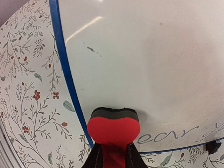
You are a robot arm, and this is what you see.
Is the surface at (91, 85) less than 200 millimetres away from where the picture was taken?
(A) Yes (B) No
A
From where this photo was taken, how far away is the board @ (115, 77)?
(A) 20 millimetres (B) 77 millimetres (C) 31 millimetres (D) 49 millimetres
B
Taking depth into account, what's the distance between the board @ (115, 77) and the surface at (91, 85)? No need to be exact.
18 millimetres
